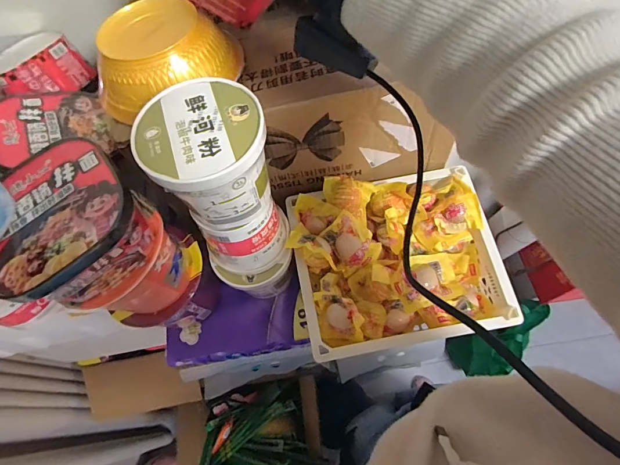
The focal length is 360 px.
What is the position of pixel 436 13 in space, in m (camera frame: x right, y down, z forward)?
(0.071, -0.123, 0.204)

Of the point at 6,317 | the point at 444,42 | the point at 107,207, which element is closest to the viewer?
the point at 444,42

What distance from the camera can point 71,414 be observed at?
832mm

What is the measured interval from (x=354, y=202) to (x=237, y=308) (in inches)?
9.97

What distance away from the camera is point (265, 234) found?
17.12 inches

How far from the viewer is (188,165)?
30.3 cm

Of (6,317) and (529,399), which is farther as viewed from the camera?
(6,317)

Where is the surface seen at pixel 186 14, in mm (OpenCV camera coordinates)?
(-145, -255, 426)

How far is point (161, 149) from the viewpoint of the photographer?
31.1cm

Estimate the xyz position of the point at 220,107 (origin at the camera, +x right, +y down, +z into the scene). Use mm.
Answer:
(-80, -112, 327)

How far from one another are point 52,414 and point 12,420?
0.091m

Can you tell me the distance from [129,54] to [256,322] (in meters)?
0.400

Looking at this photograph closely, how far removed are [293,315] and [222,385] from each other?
35.5 cm

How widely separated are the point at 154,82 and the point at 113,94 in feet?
0.195

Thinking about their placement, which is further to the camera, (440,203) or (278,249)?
(440,203)

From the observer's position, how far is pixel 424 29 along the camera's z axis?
0.214 m

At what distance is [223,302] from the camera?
1.926ft

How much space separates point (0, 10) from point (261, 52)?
0.477 m

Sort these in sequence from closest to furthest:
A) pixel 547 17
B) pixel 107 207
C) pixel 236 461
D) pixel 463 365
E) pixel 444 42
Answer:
pixel 547 17
pixel 444 42
pixel 107 207
pixel 236 461
pixel 463 365

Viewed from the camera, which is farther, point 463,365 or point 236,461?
point 463,365

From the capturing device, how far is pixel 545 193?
0.186m

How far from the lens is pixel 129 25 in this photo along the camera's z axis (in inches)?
16.51

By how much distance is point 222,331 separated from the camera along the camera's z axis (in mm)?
582
